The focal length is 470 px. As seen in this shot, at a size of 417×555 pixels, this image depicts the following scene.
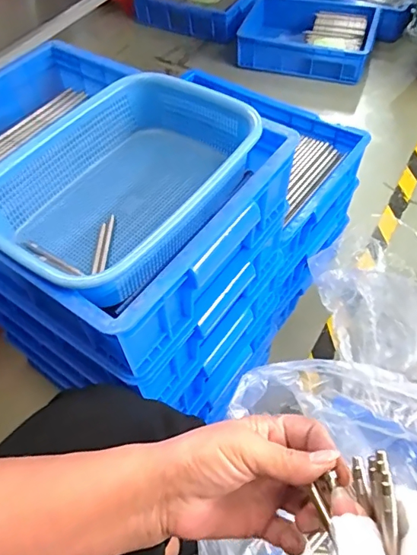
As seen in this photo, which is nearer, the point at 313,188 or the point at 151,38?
the point at 313,188

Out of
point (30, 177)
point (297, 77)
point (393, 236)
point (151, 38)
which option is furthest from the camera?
point (151, 38)

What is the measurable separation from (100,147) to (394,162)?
2.937 feet

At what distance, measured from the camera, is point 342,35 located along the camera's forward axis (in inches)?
58.43

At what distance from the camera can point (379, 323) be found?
871 millimetres

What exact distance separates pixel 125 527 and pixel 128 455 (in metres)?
0.042

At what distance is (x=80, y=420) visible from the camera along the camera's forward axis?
0.408 meters

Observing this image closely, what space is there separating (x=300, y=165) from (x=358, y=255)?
0.254 m

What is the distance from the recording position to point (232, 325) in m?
0.615

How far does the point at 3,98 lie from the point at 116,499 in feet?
1.763

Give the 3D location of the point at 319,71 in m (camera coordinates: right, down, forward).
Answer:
(0.340, -0.634, 1.428)

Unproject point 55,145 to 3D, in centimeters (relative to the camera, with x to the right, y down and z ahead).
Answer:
(-17.4, -15.0, 51.9)

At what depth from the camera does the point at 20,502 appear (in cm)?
29.2

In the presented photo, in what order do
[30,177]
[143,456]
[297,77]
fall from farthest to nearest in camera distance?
[297,77] → [30,177] → [143,456]

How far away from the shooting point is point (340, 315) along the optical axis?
85.9 centimetres

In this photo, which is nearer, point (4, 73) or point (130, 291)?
point (130, 291)

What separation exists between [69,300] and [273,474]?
0.212m

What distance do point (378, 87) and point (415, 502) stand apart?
140.5 centimetres

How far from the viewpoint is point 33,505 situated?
29.1 cm

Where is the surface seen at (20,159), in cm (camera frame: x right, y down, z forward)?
(-20.0, -12.6, 48.9)

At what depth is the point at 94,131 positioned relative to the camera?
0.552m

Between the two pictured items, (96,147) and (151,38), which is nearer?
(96,147)

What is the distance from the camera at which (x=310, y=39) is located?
4.823ft
